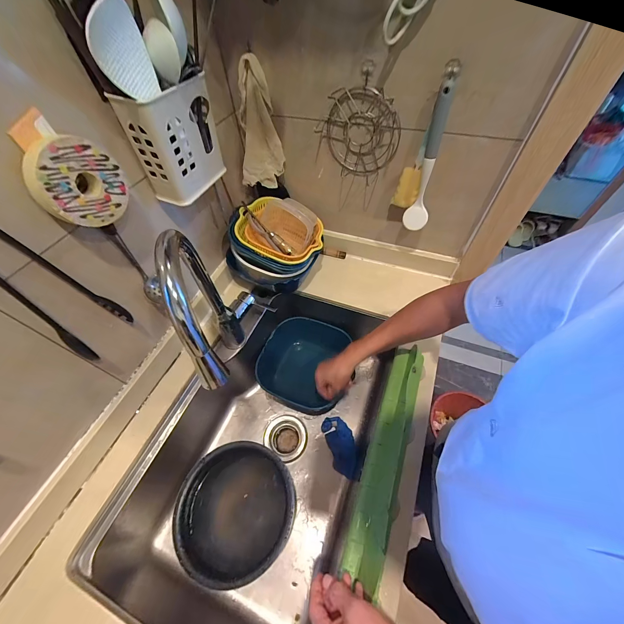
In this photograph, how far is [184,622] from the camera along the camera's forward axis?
48.2 cm

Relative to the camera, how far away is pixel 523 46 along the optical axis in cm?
42.8

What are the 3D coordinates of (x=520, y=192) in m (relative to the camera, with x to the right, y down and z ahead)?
(0.408, -0.233, 0.529)

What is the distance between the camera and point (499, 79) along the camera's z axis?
18.16 inches

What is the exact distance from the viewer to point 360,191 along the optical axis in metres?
0.69

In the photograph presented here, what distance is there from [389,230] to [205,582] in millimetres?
846

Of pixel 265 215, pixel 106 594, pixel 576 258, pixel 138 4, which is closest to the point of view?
pixel 576 258

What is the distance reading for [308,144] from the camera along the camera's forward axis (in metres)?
0.60

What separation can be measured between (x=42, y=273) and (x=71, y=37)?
11.51 inches

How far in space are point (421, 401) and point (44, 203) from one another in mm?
688

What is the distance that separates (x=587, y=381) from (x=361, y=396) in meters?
0.59

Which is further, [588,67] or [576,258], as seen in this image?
[588,67]

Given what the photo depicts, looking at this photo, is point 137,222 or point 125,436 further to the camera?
point 125,436

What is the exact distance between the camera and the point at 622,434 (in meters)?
0.19

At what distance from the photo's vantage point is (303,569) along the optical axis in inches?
22.47

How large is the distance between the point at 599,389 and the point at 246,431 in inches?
28.20

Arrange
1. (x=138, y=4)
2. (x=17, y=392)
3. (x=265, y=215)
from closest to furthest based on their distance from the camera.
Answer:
(x=138, y=4)
(x=17, y=392)
(x=265, y=215)

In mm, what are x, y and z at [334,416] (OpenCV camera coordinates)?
(61, 284, 731)

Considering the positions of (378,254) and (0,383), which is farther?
(378,254)

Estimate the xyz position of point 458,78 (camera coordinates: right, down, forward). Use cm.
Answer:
(23.1, -36.8, 42.6)

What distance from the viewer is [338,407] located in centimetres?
75.3

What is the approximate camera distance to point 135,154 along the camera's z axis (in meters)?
0.43

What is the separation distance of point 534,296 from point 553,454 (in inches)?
6.01
